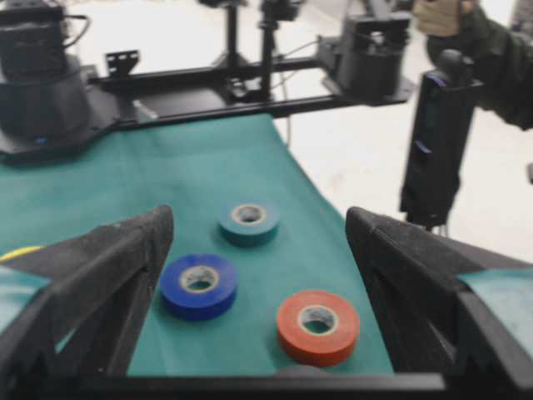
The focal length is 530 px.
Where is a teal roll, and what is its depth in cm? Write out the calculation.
Pixel: (248, 233)
Edges: (219, 225), (278, 225)
Size in pixels = 278 - 219 = 59 px
Real size ≈ 6.7 cm
Distance from the camera = focal length · real size / size in pixels = 530 · 6.7 / 59 = 60.2 cm
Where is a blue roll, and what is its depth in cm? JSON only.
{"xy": [199, 300], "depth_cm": 49.8}
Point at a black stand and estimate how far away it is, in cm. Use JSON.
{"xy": [436, 142], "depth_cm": 40.1}
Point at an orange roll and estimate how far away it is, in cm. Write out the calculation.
Pixel: (317, 342)
Edges: (277, 328), (359, 328)
Size in pixels = 359 - 277 = 82 px
Real size ≈ 7.3 cm
Distance from the camera = focal length · real size / size in pixels = 530 · 7.3 / 82 = 47.2 cm
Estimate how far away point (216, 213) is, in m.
0.64
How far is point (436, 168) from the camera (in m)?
0.41
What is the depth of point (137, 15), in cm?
331.3
